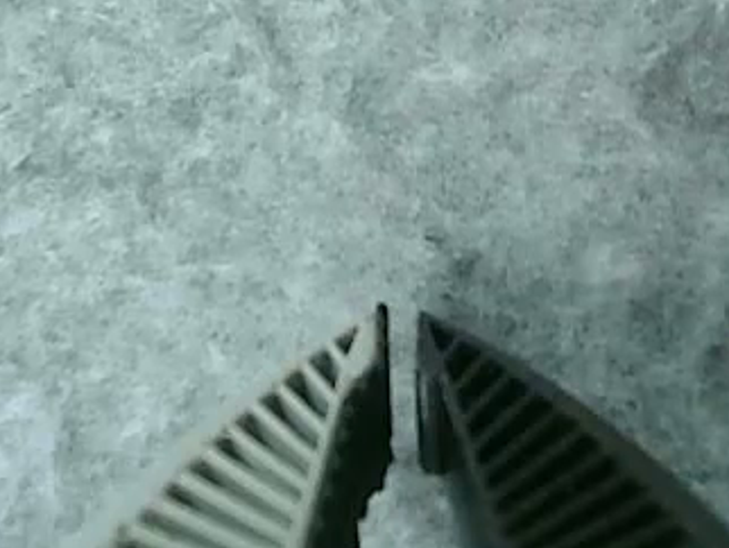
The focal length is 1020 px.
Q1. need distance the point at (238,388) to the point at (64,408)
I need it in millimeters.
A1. Approximately 25 mm.

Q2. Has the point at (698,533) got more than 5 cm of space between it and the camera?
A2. Yes

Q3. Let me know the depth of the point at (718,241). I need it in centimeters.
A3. Roughly 13.9 cm.

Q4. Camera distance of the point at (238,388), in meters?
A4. Estimated at 0.148 m.

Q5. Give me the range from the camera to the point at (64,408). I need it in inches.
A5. The depth is 6.1 in.

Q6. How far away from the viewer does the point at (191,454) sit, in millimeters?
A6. I'd estimate 107 mm.

